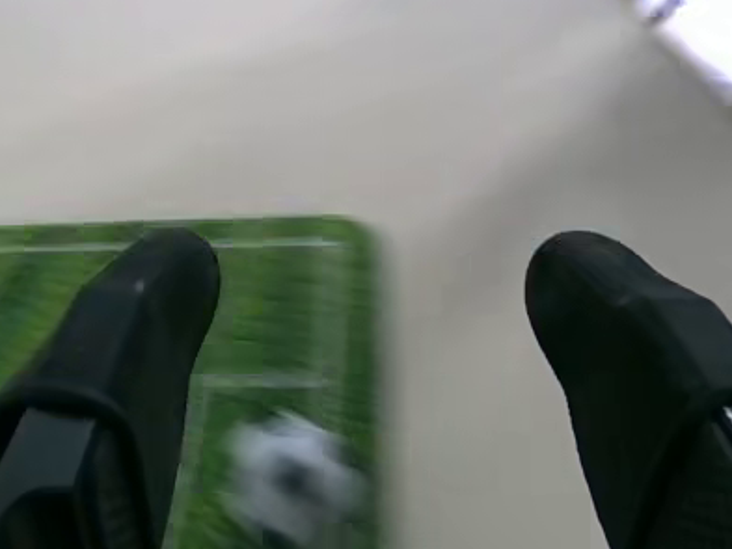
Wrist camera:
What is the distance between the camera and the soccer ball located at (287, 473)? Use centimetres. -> 15.5 centimetres.
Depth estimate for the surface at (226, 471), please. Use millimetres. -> 156 millimetres.
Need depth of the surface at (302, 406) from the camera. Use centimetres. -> 16.9 centimetres.
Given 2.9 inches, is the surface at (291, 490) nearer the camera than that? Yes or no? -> No.
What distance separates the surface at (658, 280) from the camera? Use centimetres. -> 8.7 centimetres.
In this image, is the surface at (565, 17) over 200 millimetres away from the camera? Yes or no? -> Yes.
